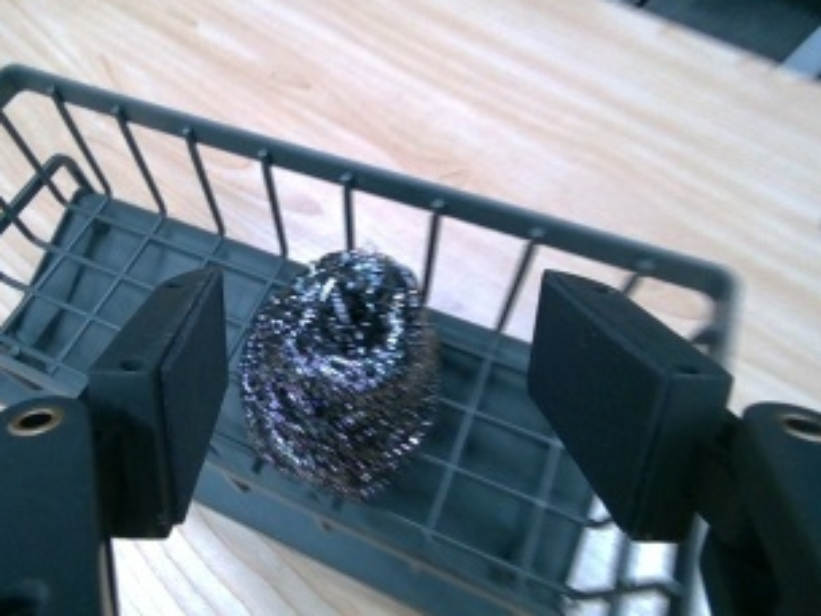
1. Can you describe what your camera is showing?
A shiny metal scourer sits in a dark wire basket on a light wooden surface, with my two black gripper fingers in front of it.
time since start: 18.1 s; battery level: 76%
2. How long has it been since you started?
It has been 18.1 seconds since I started.
3. Tell me the width of the steel wool scourer at pixel column 343, row 375 in the real world. Give it in m. Number only.
0.049
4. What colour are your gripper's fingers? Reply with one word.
Black
